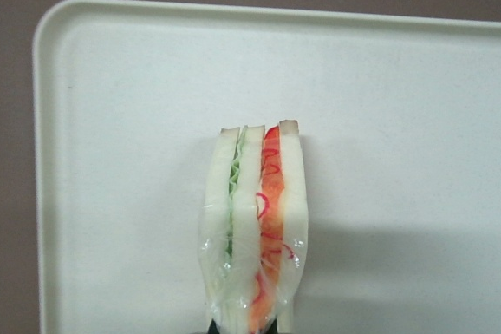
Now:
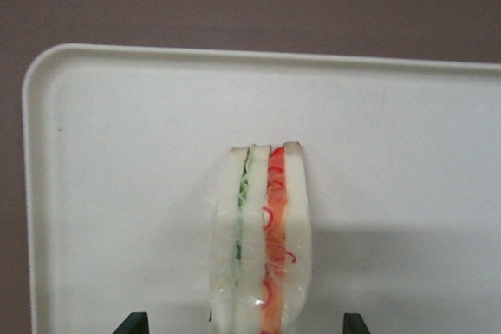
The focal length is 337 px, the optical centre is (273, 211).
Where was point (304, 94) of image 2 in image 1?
[316, 55]
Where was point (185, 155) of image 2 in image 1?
[195, 115]
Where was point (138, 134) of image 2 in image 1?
[147, 92]
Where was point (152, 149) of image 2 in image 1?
[162, 109]
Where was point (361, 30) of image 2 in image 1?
out of view
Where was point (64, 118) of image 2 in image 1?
[74, 75]
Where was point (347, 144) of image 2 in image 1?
[358, 107]
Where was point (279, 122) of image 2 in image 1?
[290, 83]
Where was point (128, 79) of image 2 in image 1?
[139, 36]
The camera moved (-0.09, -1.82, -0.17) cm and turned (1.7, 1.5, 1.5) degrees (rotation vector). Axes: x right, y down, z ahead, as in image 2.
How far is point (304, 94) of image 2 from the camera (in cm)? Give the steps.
In image 1: (316, 55)
Lens distortion: small
Corrected for the turn = (316, 55) rotated by (-1.7, -1.5, -1.5) degrees = (303, 66)
Shift in y = 66 - 94 = -28 px
Pixels from centre = 66 - 211 = -145 px
Depth = (focal length × move down - pixels from centre × move ahead) / shift = (337 × (-1.82) - (-145) × (-0.17)) / (-28) = (-613.34 - 24.65) / (-28) = -637.99 / (-28) = 22.8 cm
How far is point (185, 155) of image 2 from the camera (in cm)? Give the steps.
In image 1: (195, 115)
Lens distortion: small
Corrected for the turn = (195, 115) rotated by (-1.7, -1.5, -1.5) degrees = (184, 127)
Shift in y = 127 - 155 = -28 px
Pixels from centre = 127 - 211 = -84 px
Depth = (focal length × move down - pixels from centre × move ahead) / shift = (337 × (-1.82) - (-84) × (-0.17)) / (-28) = (-613.34 - 14.28) / (-28) = -627.62 / (-28) = 22.4 cm
